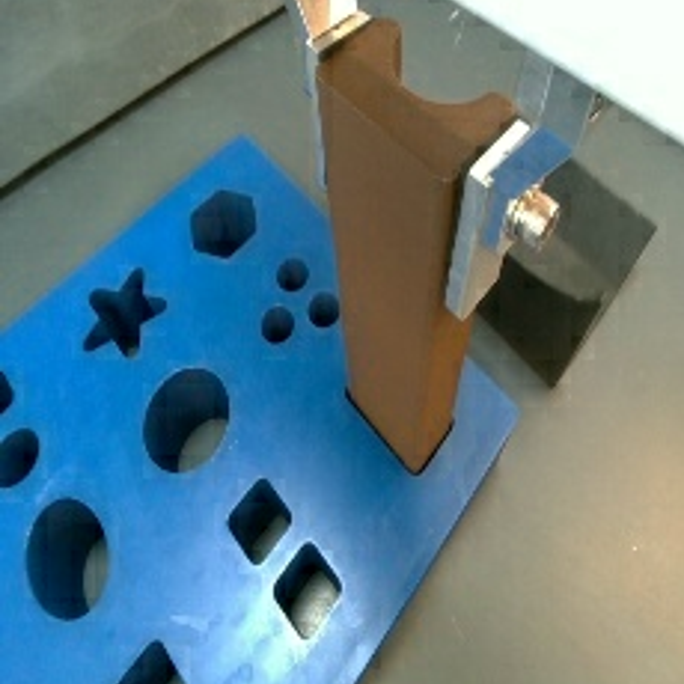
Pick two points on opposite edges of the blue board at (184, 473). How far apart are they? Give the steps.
Real span: about 22.9 cm
Edges: (25, 317), (370, 657)
Span in the image = sqrt((370 - 25)^2 + (657 - 317)^2) = 484 px
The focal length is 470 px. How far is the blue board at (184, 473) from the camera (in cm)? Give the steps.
Depth = focal length * real span / span in the image = 470 * 22.9 / 484 = 22.2 cm
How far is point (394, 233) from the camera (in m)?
0.14
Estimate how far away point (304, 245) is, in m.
0.28
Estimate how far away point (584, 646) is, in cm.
23.8
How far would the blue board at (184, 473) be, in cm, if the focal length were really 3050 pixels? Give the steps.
Depth = focal length * real span / span in the image = 3050 * 22.9 / 484 = 144.3 cm
